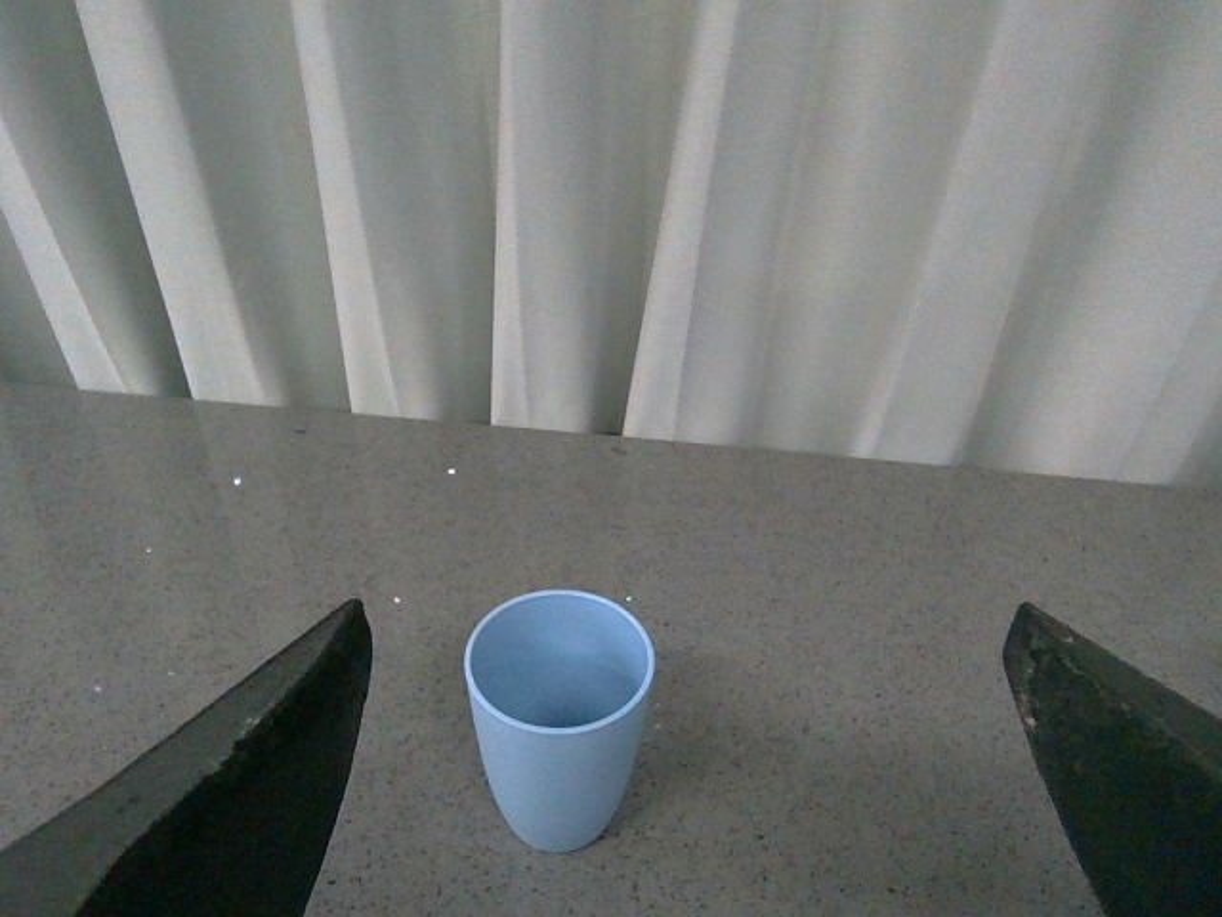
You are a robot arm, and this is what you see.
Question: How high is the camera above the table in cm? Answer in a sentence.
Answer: The lens's height over the table is 33.9 centimeters.

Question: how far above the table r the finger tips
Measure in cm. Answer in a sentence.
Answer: To bring its tips level with the table, the hand must descend 26.7 centimeters.

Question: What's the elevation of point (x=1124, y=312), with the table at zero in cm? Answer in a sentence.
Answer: Point (x=1124, y=312) is 14.6 centimeters above the table.

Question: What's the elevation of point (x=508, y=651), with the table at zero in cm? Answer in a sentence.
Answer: Measured up from the table, point (x=508, y=651) is at 8.0 centimeters.

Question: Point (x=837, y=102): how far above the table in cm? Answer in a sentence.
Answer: Point (x=837, y=102) is 27.8 centimeters above the table.

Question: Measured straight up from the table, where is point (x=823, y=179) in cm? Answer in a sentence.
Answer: Point (x=823, y=179) is 22.7 centimeters above the table.

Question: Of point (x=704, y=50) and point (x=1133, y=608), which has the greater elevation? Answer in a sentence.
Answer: Of point (x=704, y=50) and point (x=1133, y=608), point (x=704, y=50) is higher.

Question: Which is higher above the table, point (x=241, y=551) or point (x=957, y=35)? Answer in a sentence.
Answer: Of point (x=241, y=551) and point (x=957, y=35), point (x=957, y=35) is higher.

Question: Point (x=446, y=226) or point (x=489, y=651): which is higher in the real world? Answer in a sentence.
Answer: Of point (x=446, y=226) and point (x=489, y=651), point (x=446, y=226) is higher.

